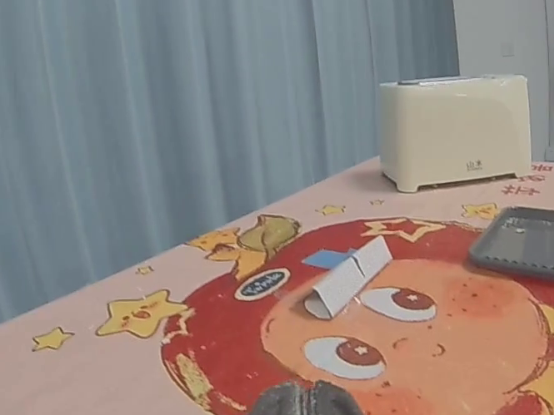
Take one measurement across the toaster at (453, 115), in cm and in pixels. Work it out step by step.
Actual size ≈ 15.1 cm
Opposite edges: (451, 78), (457, 181)
Size in the image = √((457 − 451)² + (181 − 78)²) = 103 px
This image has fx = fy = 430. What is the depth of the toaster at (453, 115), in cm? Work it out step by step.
Depth = focal length × actual size ÷ size in the image = 430 × 15.1 ÷ 103 = 63.0 cm
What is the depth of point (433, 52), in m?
2.390
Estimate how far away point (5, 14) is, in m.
0.728
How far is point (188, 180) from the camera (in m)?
1.124
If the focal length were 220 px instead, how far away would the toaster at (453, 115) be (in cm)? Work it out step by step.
Depth = focal length × actual size ÷ size in the image = 220 × 15.1 ÷ 103 = 32.3 cm
